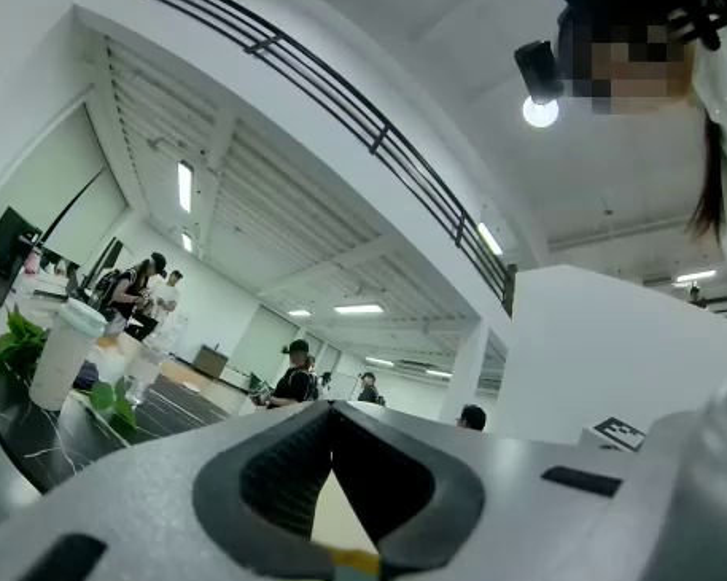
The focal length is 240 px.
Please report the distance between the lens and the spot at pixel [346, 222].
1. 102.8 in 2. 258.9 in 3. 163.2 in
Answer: 1.
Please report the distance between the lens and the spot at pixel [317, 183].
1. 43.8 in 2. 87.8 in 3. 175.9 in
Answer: 2.
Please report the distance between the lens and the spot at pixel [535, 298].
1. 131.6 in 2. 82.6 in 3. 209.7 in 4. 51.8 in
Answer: 1.
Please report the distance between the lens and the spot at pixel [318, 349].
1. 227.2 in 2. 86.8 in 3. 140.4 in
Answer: 1.
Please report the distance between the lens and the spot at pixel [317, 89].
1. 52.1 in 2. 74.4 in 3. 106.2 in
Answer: 2.
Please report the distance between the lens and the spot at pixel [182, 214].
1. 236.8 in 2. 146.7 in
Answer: 2.
